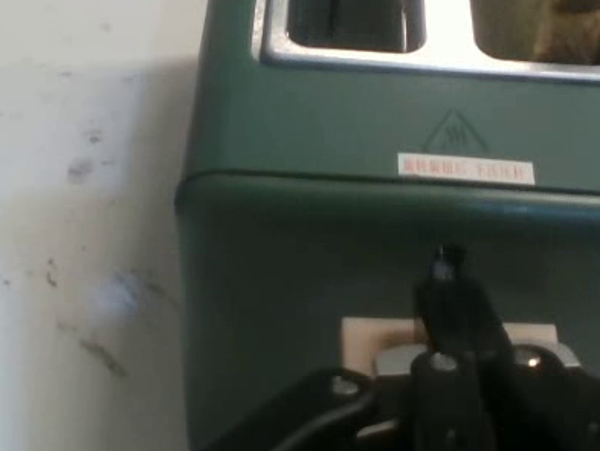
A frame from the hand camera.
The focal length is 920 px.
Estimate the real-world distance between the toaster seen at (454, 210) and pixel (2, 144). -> 26.7 cm
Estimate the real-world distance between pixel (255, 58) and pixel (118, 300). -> 16.9 cm
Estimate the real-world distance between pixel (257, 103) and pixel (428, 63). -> 4.4 cm
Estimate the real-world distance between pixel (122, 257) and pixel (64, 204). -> 3.8 cm
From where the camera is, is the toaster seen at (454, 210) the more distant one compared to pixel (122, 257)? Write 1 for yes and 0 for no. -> 0
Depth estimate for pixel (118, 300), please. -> 36.5 cm
